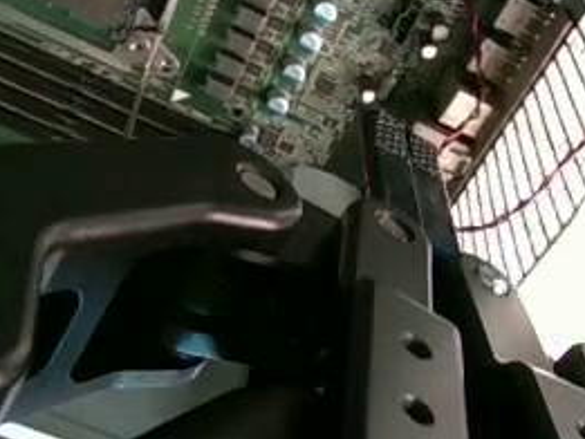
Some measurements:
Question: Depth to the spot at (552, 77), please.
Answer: Along the camera's viewing axis, the spot at (552, 77) is 0.298 meters out.

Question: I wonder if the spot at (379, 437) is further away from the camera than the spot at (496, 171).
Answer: no

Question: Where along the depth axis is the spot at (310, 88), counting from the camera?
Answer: From the lens, the spot at (310, 88) is about 0.358 meters away.

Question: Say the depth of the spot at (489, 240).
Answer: The spot at (489, 240) lies at roughly 0.267 meters from the camera.

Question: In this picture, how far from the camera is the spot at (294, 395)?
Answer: The estimated depth of the spot at (294, 395) from the camera is 0.094 meters.

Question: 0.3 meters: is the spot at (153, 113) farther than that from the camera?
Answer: yes

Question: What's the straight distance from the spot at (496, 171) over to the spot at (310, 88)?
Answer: The segment joining the spot at (496, 171) and the spot at (310, 88) has a length of 0.091 meters.

